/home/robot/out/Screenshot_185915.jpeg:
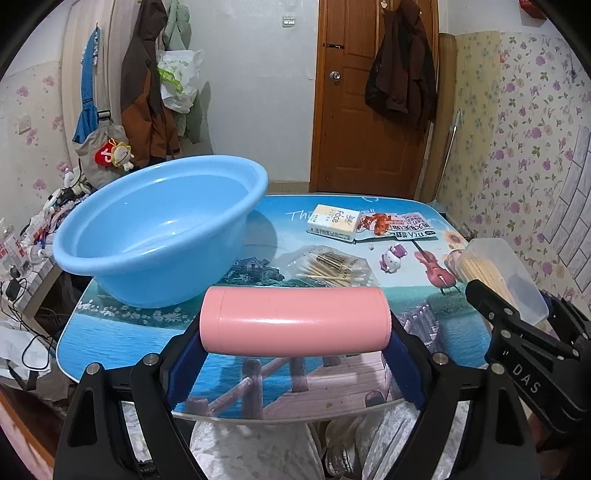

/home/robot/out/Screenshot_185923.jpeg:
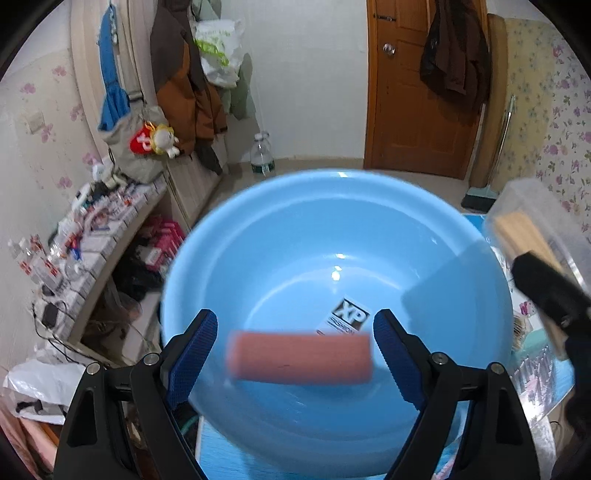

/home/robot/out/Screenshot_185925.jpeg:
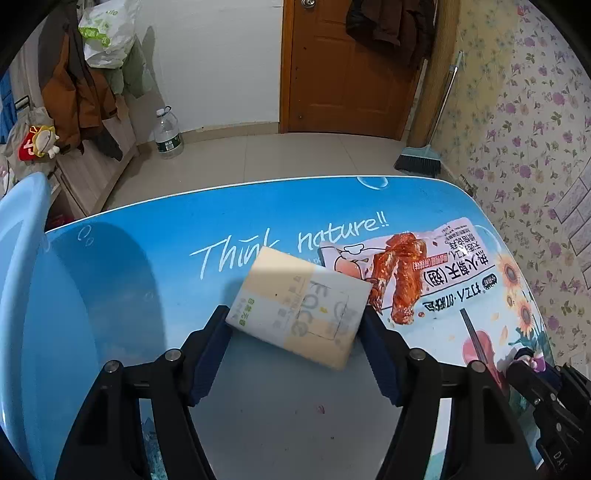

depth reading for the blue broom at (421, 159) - 43.5 in
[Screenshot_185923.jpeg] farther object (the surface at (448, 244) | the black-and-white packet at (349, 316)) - the black-and-white packet at (349, 316)
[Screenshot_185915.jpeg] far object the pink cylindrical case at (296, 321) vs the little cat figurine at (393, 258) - the little cat figurine
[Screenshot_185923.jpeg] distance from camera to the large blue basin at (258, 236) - 9.0 in
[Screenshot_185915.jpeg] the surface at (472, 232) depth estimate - 44.7 in
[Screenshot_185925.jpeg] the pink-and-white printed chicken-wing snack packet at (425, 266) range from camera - 5.7 in
